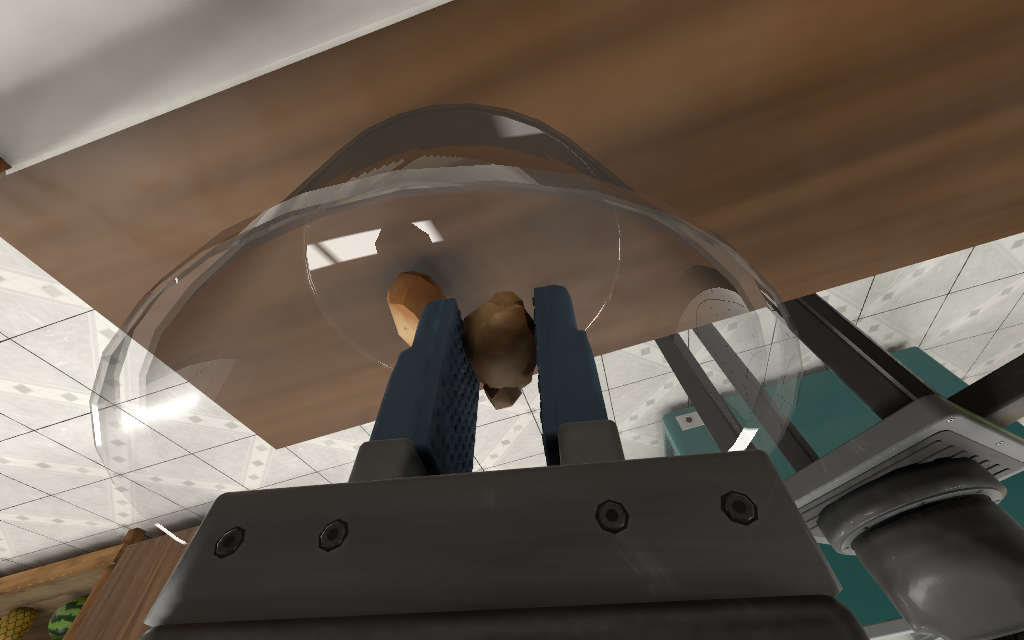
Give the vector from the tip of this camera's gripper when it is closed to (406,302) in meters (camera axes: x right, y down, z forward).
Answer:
(-0.036, -0.012, 0.012)

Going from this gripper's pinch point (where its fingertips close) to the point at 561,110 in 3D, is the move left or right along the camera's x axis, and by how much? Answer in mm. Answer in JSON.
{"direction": "right", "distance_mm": 19}

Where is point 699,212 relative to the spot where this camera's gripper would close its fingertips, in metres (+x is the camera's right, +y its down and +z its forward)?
(0.079, -0.049, 0.028)

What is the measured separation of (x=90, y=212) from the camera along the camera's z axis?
0.132m

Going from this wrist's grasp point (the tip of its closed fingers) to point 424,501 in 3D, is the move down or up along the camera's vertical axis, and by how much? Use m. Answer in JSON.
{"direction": "down", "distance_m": 0.024}

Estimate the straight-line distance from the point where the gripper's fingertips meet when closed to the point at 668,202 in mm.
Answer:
86

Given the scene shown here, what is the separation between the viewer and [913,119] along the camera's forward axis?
146mm

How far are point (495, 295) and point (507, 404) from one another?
3.5 centimetres

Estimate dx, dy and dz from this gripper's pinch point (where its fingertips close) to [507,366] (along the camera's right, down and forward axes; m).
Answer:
(0.001, 0.008, -0.015)

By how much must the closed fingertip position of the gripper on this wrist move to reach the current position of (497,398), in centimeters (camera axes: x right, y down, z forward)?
(-0.2, 1.9, -0.9)

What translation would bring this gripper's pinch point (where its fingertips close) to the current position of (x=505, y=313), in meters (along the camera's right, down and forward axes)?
(0.001, -0.008, -0.020)

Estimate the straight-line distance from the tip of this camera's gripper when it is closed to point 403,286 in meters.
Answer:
0.044

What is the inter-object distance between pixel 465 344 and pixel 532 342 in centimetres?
2.0

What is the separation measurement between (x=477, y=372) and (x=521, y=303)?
0.090 feet

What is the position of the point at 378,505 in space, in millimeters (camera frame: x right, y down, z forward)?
(-22, 30, 64)

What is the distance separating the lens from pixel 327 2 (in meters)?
0.095

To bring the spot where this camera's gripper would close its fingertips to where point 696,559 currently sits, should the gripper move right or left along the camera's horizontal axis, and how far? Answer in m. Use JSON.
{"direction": "right", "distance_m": 0.027}

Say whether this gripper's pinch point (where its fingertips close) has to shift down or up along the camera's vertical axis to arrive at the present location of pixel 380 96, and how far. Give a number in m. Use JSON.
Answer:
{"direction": "up", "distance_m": 0.075}

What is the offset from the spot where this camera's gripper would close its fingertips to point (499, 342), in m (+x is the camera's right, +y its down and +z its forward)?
(-0.001, 0.001, -0.021)

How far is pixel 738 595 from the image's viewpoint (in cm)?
4.8
